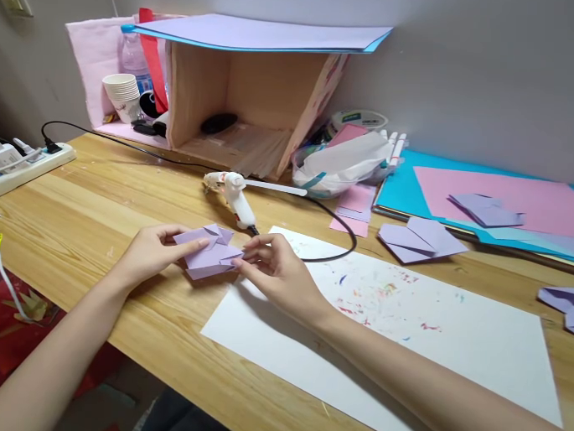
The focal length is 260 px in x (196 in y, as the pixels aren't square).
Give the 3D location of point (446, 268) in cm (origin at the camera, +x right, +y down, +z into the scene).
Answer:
(18.5, 8.8, 43.3)

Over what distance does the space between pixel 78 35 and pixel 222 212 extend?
18.98 inches

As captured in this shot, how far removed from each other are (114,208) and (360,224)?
37.4 cm

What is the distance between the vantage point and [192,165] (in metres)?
0.471

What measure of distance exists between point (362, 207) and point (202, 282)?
0.292m

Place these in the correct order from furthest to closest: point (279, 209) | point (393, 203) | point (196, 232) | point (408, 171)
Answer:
1. point (408, 171)
2. point (393, 203)
3. point (279, 209)
4. point (196, 232)

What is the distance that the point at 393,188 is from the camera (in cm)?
50.7

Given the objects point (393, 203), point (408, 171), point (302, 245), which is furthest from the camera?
point (408, 171)

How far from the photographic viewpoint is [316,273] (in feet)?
1.224

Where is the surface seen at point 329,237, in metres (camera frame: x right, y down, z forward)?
(0.053, 0.040, 0.420)

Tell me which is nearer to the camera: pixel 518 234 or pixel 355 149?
pixel 355 149

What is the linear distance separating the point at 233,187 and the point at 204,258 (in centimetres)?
12.5

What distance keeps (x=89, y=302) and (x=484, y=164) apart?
646mm

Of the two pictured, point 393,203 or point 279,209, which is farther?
point 393,203

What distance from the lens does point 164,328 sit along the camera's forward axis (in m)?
0.270

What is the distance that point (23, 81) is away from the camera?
0.704 meters

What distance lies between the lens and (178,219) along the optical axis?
37.5cm

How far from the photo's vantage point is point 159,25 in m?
0.313

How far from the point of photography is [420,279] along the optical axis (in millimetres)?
406

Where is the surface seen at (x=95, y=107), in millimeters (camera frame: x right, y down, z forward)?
(-397, -314, 459)

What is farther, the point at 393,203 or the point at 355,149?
the point at 393,203

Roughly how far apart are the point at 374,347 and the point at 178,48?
526 mm

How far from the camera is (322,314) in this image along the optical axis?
0.944 feet
